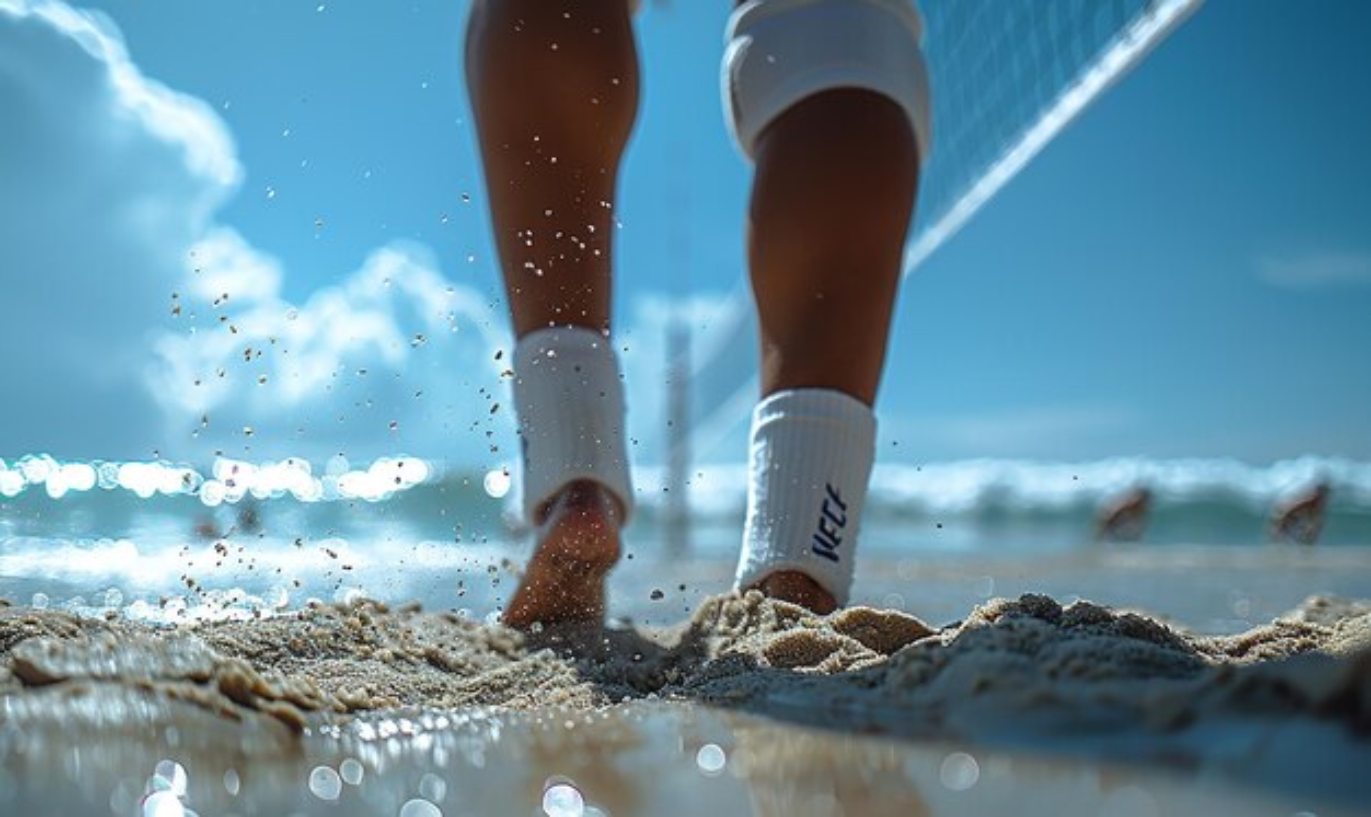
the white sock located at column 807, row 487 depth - 1.23 metres
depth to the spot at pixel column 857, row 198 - 1.24 metres
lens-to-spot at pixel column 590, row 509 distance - 1.24 metres
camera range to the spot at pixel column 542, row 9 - 1.29 metres
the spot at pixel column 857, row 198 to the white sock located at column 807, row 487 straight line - 0.20 metres
